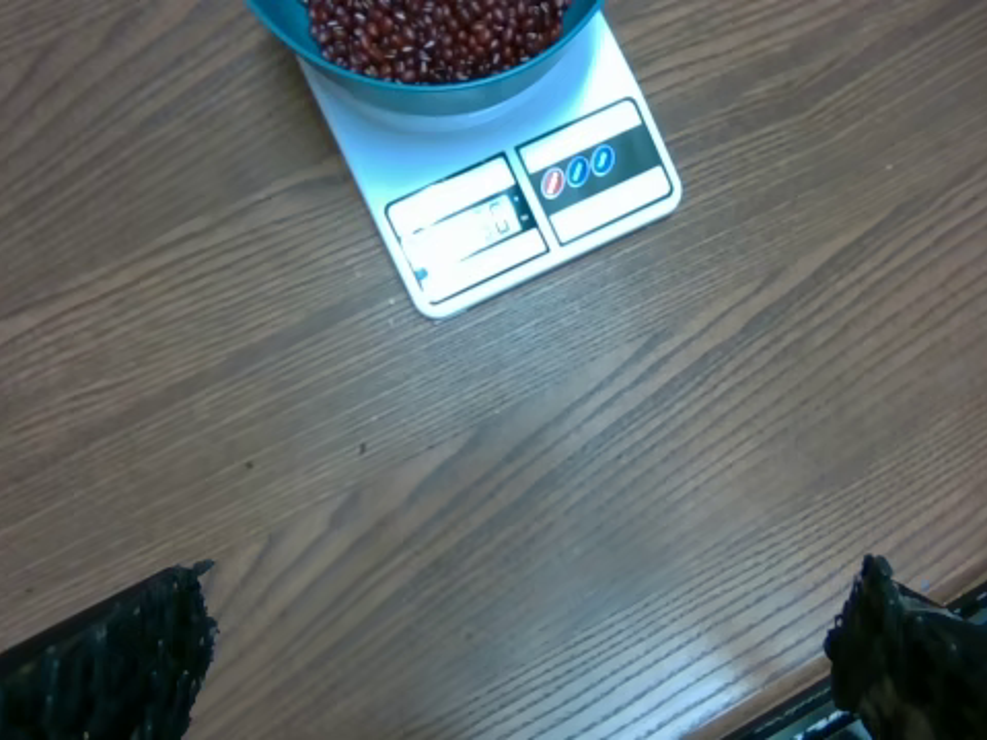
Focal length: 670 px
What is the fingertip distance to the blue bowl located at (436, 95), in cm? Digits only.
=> 22.1
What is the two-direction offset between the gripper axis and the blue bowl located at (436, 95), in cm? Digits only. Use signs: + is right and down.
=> -3.9, -5.5
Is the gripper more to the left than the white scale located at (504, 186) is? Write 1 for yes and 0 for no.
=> 0
